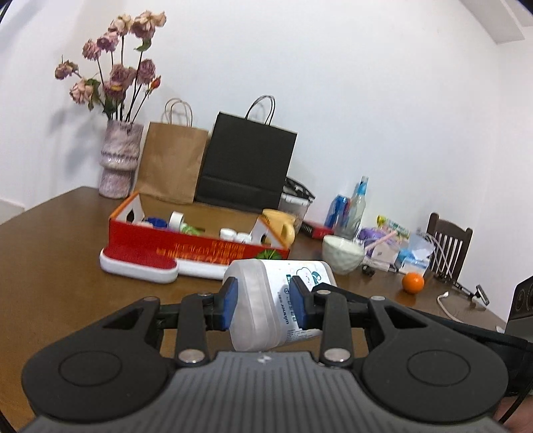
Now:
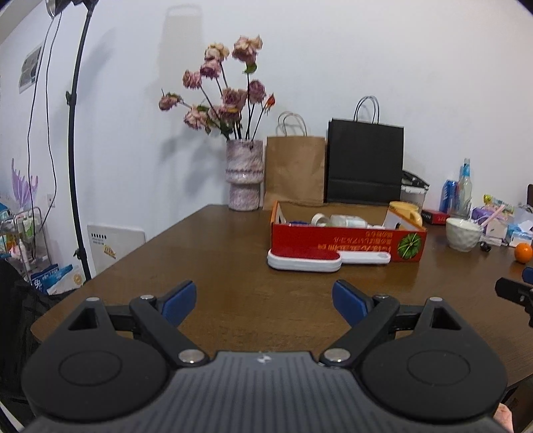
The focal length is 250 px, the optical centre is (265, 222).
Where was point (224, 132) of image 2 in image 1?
[106, 110]
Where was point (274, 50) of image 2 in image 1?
[186, 32]
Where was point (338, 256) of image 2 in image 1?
[174, 266]
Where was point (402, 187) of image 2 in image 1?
[282, 196]
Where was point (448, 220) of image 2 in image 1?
[326, 238]
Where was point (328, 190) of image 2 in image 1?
[200, 187]
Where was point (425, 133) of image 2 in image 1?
[323, 144]
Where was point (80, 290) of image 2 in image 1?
out of view
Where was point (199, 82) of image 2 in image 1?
[97, 53]
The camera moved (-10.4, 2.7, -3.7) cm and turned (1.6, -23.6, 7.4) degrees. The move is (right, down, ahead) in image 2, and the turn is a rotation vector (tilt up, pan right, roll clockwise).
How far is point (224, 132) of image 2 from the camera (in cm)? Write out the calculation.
Match in image 1: (106, 110)
Lens distortion: too large to triangulate
Depth ≈ 77.9 cm
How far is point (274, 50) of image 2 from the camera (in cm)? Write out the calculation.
Match in image 1: (186, 32)
Lens distortion: too large to triangulate
Depth ≈ 77.8 cm
